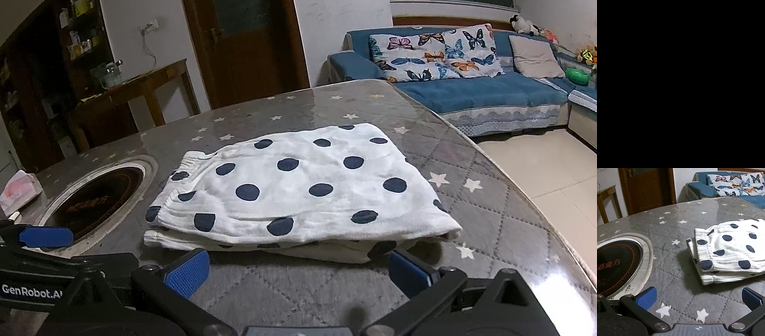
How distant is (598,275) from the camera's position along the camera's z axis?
10.99 inches

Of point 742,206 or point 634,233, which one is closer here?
point 634,233

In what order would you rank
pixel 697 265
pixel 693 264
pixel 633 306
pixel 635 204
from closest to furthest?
pixel 633 306
pixel 697 265
pixel 693 264
pixel 635 204

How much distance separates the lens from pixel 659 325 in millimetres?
62

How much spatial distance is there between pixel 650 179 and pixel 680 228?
83.30 inches

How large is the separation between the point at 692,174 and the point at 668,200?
25.55 inches

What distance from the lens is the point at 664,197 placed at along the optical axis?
227.7 cm

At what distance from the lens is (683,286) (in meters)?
0.220

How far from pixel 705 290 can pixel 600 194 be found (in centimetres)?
153.5

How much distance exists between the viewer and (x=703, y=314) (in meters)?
0.171

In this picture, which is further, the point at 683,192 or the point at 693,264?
the point at 683,192

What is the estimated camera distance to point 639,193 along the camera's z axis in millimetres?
2126

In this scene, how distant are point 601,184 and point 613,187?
0.287 meters

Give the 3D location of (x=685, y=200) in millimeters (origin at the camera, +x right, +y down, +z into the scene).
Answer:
(64, -892, 2159)

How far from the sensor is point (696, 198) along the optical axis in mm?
1527

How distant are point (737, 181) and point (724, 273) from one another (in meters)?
2.209

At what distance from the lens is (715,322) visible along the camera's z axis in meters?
0.158

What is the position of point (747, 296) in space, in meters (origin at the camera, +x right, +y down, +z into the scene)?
(0.063, 0.043, 0.111)

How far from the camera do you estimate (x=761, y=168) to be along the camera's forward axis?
88.04 inches

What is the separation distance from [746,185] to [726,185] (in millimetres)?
416

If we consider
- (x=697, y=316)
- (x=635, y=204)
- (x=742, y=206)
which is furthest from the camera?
(x=635, y=204)

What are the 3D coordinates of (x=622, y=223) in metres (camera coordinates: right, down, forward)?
(-0.246, -0.117, 0.502)

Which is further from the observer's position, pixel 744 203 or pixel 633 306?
pixel 744 203
